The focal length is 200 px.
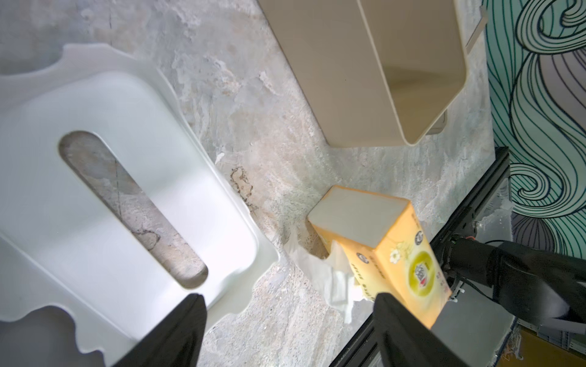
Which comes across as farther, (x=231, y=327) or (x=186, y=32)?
(x=231, y=327)

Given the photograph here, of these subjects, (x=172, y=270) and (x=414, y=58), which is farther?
(x=414, y=58)

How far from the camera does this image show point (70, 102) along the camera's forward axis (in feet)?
0.428

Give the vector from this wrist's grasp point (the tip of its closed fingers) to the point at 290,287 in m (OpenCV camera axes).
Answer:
(0.002, 0.053, 0.133)

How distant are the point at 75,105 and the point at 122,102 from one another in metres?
0.025

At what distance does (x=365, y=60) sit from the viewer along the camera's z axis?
0.454 ft

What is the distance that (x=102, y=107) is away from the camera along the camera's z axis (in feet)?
0.453

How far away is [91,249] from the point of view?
14.0 centimetres

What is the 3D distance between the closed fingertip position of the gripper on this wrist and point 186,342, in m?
0.043

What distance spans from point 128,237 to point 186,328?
0.106m

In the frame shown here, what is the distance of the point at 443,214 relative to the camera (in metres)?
0.374

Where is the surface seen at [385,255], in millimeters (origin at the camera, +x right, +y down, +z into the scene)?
(74, 49, 158)

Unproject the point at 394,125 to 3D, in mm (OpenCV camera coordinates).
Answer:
(78, -43, 152)

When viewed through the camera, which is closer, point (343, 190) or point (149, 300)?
point (149, 300)

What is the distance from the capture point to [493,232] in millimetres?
487

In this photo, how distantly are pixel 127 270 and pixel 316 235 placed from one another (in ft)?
0.571

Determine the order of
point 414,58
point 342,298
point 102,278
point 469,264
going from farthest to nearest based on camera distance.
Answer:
point 469,264, point 414,58, point 342,298, point 102,278

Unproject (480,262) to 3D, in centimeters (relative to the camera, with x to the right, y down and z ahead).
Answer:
(30.6, 11.2, 32.7)

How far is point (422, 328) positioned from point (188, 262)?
0.166 meters

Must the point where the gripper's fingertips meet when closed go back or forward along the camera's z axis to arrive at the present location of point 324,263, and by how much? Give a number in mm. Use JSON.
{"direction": "forward", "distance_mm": 98}

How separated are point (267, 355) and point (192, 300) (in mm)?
185

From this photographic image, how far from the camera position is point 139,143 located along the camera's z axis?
0.490ft

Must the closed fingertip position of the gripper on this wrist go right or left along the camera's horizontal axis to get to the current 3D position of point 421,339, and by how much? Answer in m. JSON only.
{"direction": "right", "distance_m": 0.043}

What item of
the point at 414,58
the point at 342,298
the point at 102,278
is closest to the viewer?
the point at 102,278

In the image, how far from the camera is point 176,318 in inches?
3.03

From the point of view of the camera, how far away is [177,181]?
0.163 m

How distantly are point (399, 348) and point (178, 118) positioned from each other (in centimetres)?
18.6
